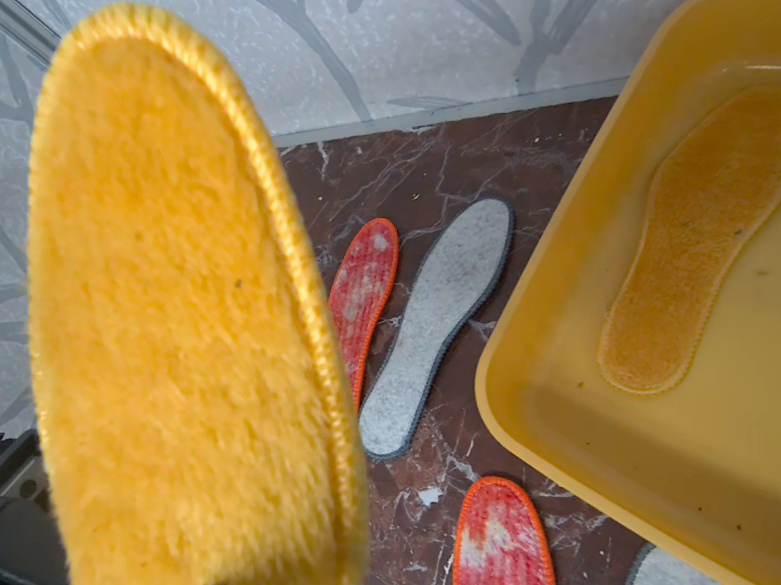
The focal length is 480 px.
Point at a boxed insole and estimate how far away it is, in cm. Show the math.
Pixel: (701, 238)
Edges: (610, 382), (774, 87)
Size in pixels = sqrt((774 - 610)^2 + (382 - 87)^2) = 338 px
Real size: about 24.0 cm
Depth = focal length * real size / size in pixels = 480 * 24.0 / 338 = 34.1 cm
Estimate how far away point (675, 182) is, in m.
0.370
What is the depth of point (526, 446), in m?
0.322
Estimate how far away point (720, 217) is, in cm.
34.4
